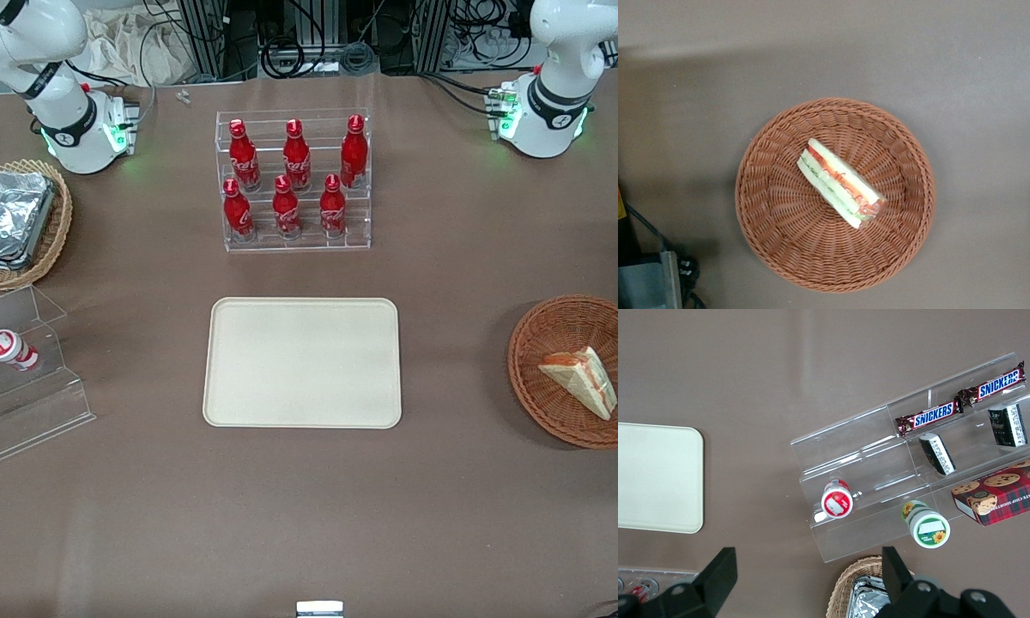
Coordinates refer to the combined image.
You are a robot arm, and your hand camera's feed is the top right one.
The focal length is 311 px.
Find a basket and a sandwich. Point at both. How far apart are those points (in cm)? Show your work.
Basket: at (776, 241), depth ~ 49.9 cm
Sandwich: at (840, 194), depth ~ 39.7 cm
Difference across the image ~ 12.9 cm
Depth difference = 49.9 - 39.7 = 10.2 cm
Total distance = sqrt(difference across the image**2 + depth difference**2) = sqrt(12.9**2 + 10.2**2) = 16.4 cm
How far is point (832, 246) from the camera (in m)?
0.514
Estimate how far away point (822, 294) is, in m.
0.549
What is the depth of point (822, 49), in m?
0.458
